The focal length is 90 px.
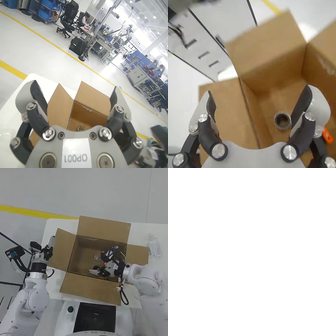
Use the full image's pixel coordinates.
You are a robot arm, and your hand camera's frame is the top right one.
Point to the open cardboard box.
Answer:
[269,51]

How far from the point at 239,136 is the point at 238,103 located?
0.249 feet

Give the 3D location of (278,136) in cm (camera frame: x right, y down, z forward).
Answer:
(9.2, 18.5, 33.4)

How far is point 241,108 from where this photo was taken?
247 mm

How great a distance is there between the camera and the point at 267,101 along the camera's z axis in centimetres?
40.1

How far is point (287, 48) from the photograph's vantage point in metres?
0.276

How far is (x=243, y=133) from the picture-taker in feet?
0.720

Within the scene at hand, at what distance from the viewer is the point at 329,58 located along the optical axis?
21.1cm

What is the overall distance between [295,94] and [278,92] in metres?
0.066

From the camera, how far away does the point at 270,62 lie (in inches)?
11.35

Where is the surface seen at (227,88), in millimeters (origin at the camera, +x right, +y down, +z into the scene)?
(-71, 17, 279)

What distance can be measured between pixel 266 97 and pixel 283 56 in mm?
193

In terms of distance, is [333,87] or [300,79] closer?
[333,87]

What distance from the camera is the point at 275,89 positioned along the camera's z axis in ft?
1.343

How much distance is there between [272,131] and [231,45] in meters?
0.336

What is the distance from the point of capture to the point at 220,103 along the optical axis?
0.260m

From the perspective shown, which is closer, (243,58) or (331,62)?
(331,62)
